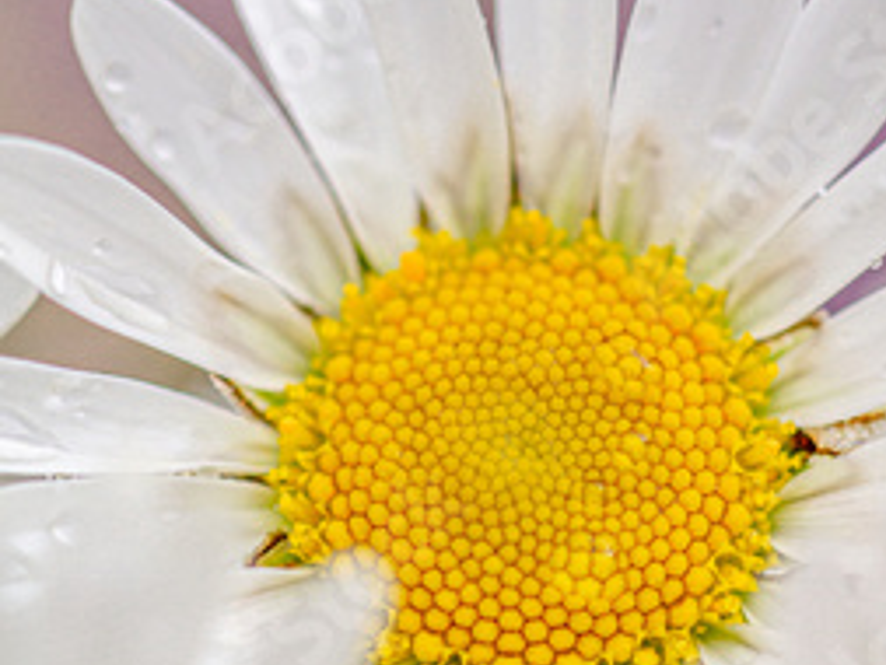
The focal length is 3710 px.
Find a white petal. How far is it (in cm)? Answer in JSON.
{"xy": [309, 19], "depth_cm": 10.8}
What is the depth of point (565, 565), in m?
0.105
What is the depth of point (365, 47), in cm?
10.9
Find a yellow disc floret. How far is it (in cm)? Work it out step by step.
Pixel: (537, 463)
Opposite edges: (313, 365), (768, 554)
Size in the image = sqrt((768 - 313)^2 + (554 - 365)^2) = 493 px
True size ≈ 1.4 cm
Depth = focal length * true size / size in the image = 3710 * 1.4 / 493 = 10.5 cm
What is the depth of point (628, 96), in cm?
10.9
